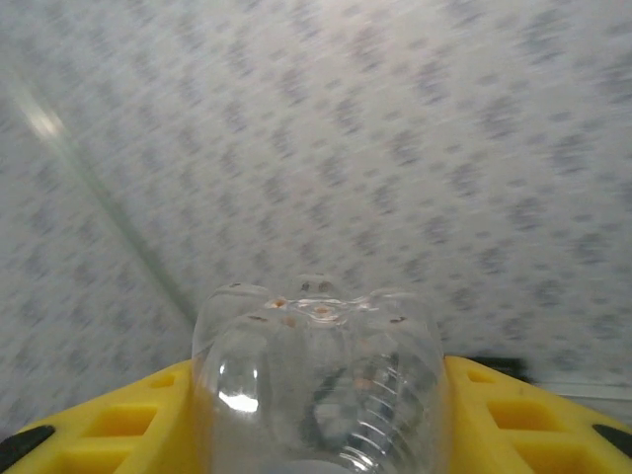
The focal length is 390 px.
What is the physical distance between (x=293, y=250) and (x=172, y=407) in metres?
0.633

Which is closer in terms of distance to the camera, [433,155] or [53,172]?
[433,155]

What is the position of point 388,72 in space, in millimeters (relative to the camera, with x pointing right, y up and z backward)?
(87, 201, -467)

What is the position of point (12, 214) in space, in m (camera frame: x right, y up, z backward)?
(-0.574, 0.043, -0.718)

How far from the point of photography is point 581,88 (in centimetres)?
39.3

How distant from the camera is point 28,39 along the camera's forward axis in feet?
2.297

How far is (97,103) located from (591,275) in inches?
33.42

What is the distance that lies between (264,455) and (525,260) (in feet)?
1.764

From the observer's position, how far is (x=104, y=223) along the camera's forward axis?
850mm

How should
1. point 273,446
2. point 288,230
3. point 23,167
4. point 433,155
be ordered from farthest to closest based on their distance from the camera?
1. point 23,167
2. point 288,230
3. point 433,155
4. point 273,446

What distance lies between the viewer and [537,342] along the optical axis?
58.2 cm

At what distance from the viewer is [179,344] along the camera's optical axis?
3.102 ft

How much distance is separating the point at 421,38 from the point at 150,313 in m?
0.801

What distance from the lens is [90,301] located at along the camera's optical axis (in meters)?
0.799

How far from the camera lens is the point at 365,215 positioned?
59.3 cm

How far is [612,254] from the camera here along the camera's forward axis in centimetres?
46.6

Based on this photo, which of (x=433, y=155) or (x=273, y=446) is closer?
(x=273, y=446)

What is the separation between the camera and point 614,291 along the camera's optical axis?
49.1cm

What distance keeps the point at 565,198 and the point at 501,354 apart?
0.290 metres

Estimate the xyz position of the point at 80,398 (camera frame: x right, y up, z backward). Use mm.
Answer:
(-469, -319, -755)

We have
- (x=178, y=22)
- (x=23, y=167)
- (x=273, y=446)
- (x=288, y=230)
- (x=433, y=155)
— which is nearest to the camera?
(x=273, y=446)

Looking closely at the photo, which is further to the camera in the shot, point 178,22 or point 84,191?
point 84,191

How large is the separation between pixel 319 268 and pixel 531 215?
0.352 m
